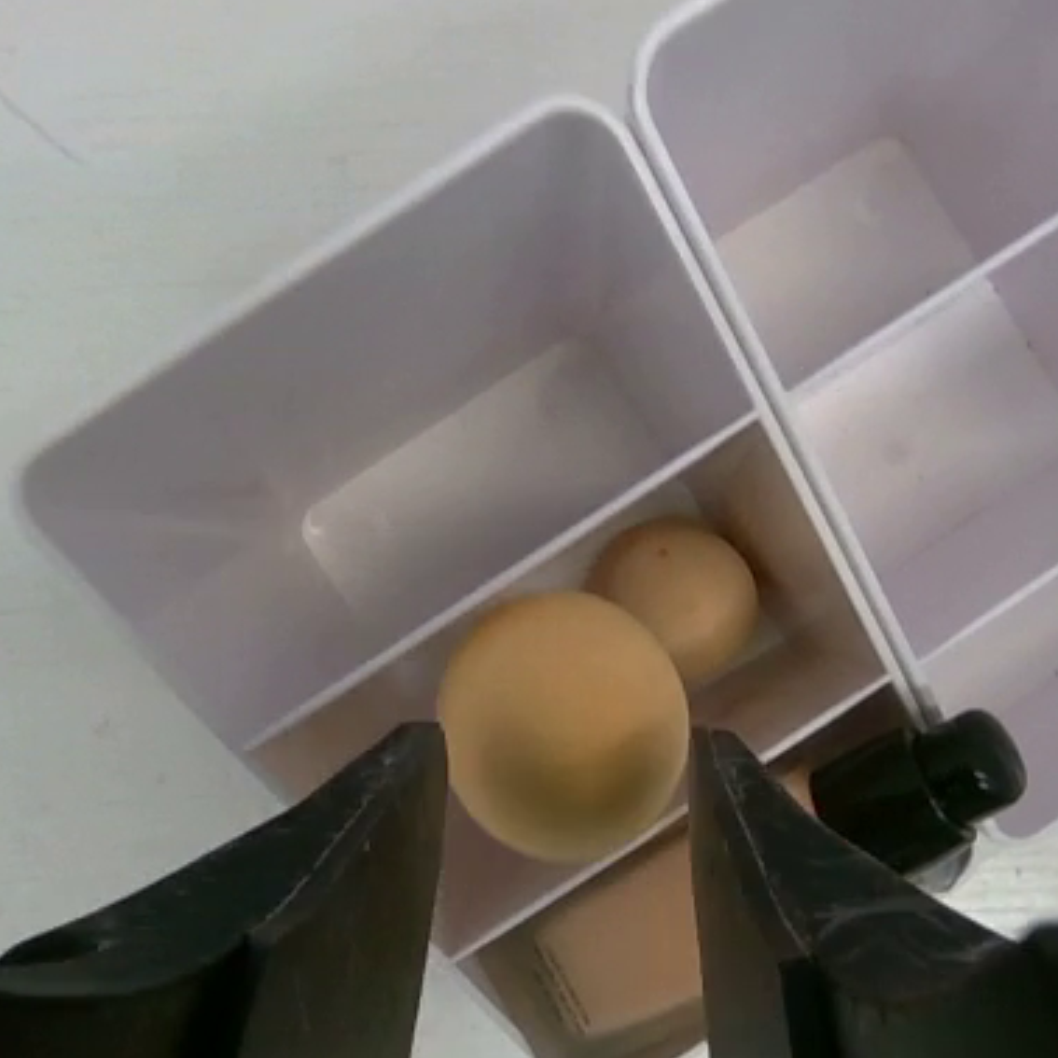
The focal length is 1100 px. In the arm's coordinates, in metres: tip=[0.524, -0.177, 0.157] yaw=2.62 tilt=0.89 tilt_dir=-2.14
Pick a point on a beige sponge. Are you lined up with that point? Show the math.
Beige sponge: pixel (558, 712)
Where the gripper would land, going straight down: (562, 740)
Gap right in the picture ≈ -0.001 m
Gap up in the picture ≈ 0.004 m
Picture right, in the arm's axes = (cos(yaw), sin(yaw)) = (cos(2.62), sin(2.62)) = (-0.867, 0.498)
Picture up, in the arm's axes = (-sin(yaw), cos(yaw)) = (-0.498, -0.867)
Move = gap right · picture right + gap up · picture up = -0.001 · (-0.867, 0.498) + 0.004 · (-0.498, -0.867) = (-0.001, -0.004) m
New position = tip + move = (0.524, -0.177) + (-0.001, -0.004) = (0.523, -0.181) m
Distance to move = √((-0.001)² + (-0.004)²) = 0.004 m
Lined up (within 0.02 m)? 0.004 < 0.02, so yes
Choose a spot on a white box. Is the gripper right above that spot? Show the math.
White box: pixel (177, 477)
Where the gripper would land, going straight down: (562, 740)
Gap right in the picture ≈ -0.059 m
Gap up in the picture ≈ 0.039 m
Picture right, in the arm's axes = (cos(yaw), sin(yaw)) = (cos(2.62), sin(2.62)) = (-0.867, 0.498)
Picture up, in the arm's axes = (-sin(yaw), cos(yaw)) = (-0.498, -0.867)
Move = gap right · picture right + gap up · picture up = -0.059 · (-0.867, 0.498) + 0.039 · (-0.498, -0.867) = (0.032, -0.063) m
New position = tip + move = (0.524, -0.177) + (0.032, -0.063) = (0.556, -0.240) m
Distance to move = √(0.032² + (-0.063)²) = 0.071 m
Lined up (within 0.02 m)? 0.071 ≥ 0.02, so no
